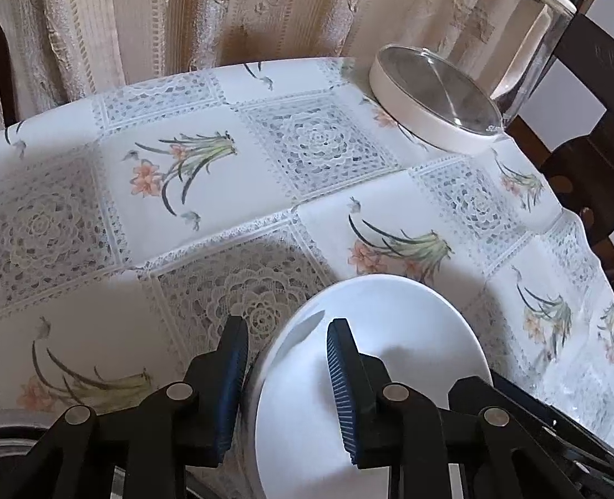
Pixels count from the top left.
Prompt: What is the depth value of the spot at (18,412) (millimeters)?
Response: Seen from the camera, the spot at (18,412) lies at a depth of 109 mm.

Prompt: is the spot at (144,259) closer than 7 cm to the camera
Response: no

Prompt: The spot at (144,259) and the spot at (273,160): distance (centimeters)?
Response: The distance of the spot at (144,259) from the spot at (273,160) is about 11.1 cm.

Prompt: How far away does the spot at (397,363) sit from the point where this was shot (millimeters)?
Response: The distance from the camera to the spot at (397,363) is 163 mm.

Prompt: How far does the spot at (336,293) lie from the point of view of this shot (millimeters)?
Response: The spot at (336,293) appears at a camera distance of 126 mm.

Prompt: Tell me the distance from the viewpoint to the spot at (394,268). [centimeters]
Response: The z-distance from the camera to the spot at (394,268) is 21.2 cm.

